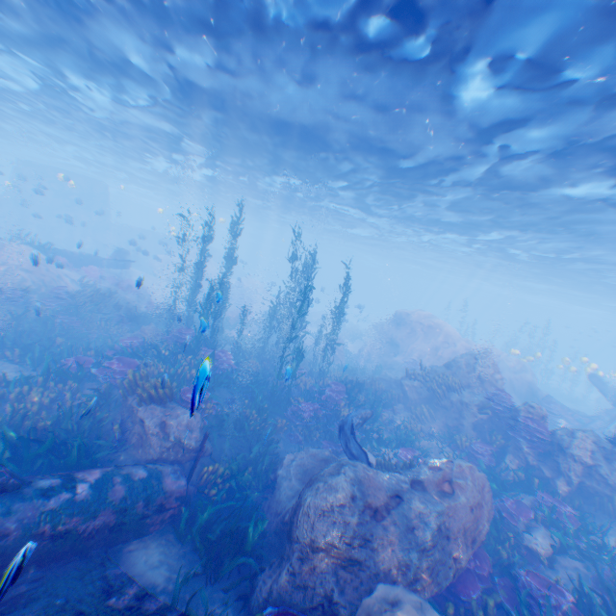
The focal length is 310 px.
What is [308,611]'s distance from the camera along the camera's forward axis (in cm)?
559

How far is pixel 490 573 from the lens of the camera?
8.30 meters

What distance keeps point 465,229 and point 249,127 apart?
17.8 meters

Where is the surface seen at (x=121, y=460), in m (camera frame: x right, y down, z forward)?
(-5.03, 4.12, 8.31)

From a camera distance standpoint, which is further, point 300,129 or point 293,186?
point 293,186

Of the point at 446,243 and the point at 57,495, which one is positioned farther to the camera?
the point at 446,243

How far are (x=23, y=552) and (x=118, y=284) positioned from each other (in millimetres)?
25817

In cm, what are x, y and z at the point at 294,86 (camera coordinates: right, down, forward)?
(-52, -819, 1137)

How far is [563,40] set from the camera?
7000mm

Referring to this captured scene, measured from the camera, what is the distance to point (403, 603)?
14.8ft

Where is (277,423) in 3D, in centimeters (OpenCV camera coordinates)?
(-123, 472, 1252)

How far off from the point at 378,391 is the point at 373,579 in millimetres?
11792

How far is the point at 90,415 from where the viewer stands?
891 cm

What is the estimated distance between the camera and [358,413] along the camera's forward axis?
407 inches

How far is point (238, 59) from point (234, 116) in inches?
187

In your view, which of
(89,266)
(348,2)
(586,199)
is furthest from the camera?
(89,266)

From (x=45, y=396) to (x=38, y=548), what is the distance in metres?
6.28

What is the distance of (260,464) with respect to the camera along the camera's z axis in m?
10.4

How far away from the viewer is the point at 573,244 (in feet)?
69.5

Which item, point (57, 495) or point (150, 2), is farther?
point (150, 2)

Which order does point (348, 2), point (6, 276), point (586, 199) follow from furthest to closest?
point (6, 276), point (586, 199), point (348, 2)

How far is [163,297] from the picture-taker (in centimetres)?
2981

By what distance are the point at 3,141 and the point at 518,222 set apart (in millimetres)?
58094
